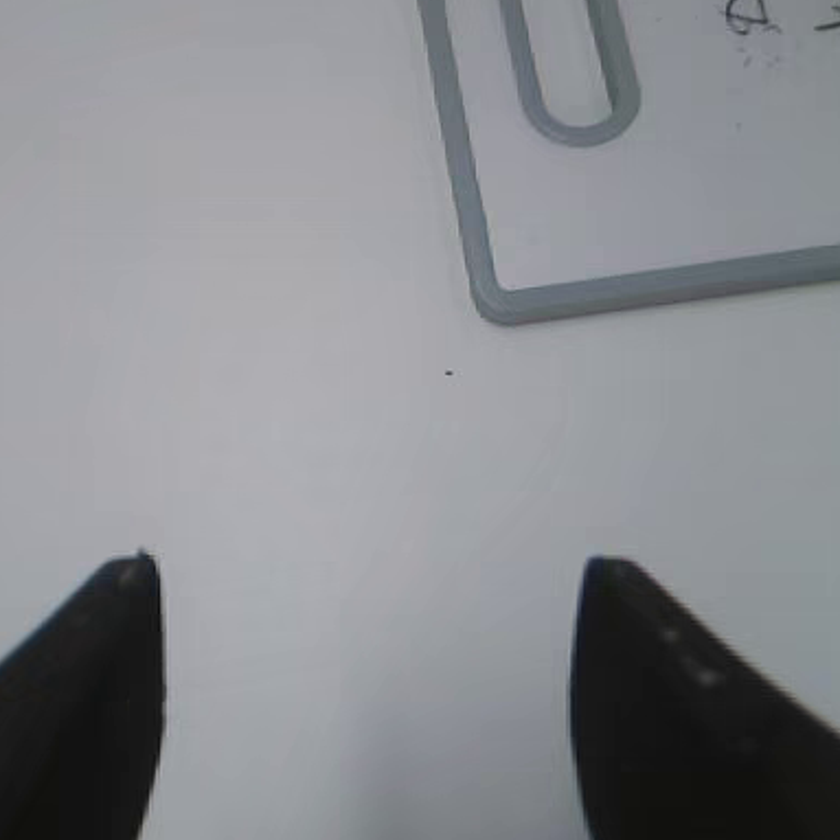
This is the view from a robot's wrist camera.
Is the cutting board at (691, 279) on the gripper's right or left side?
For the cutting board at (691, 279), it's right.
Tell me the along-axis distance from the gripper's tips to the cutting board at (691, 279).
Around 23 cm to go.
